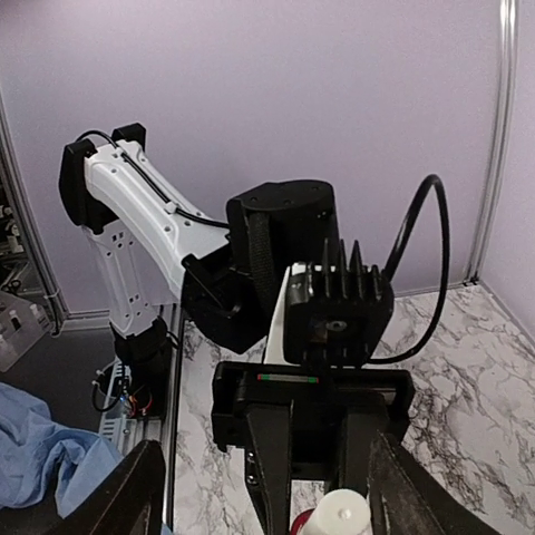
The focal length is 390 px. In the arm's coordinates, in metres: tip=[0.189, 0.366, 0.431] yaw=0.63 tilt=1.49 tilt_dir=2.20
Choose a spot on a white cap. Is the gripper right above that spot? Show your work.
White cap: at (342, 513)
Going straight down, the gripper lands at: (273, 530)
Offset right in the picture ≈ 0.021 m
Offset up in the picture ≈ -0.013 m (measured parallel to the ground, though from here the point appears above the landing spot)
Picture right, in the arm's axes = (cos(yaw), sin(yaw)) = (cos(0.63), sin(0.63)) = (0.808, 0.589)
Picture up, in the arm's axes = (-sin(yaw), cos(yaw)) = (-0.589, 0.808)
Move = offset right × picture right + offset up × picture up = 0.021 × (0.808, 0.589) + (-0.013) × (-0.589, 0.808) = (0.025, 0.002) m
Goal = tip + move = (0.189, 0.366) + (0.025, 0.002) = (0.214, 0.368) m
Distance to move = √(0.025² + 0.002²) = 0.025 m
Lined up (within 0.02 m)? 0.025 ≥ 0.02, so no
